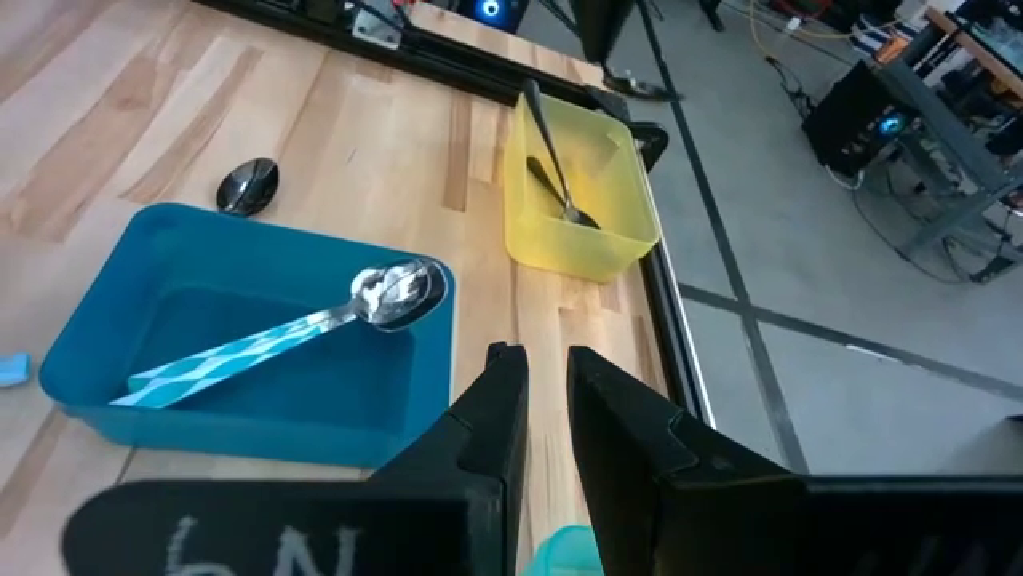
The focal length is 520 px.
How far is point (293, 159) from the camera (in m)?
0.44
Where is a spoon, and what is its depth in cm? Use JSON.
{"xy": [400, 290], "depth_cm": 32.0}
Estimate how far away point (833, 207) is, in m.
2.82
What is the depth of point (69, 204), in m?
0.34
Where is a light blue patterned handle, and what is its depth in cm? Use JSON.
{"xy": [165, 384], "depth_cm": 27.8}
